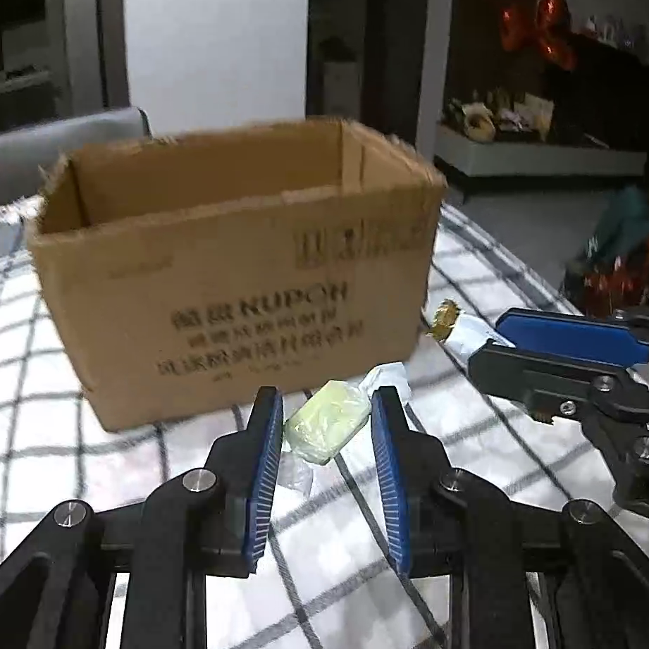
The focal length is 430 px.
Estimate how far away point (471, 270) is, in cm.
43.9
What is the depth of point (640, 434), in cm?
8.4
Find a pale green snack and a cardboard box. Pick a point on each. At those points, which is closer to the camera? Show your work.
Pale green snack: at (332, 416), depth: about 12.3 cm
Cardboard box: at (211, 266), depth: about 21.2 cm
Comparison: 12.3 < 21.2
Closer: pale green snack
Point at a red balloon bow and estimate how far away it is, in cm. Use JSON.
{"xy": [552, 15], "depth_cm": 204.5}
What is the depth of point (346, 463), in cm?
25.5
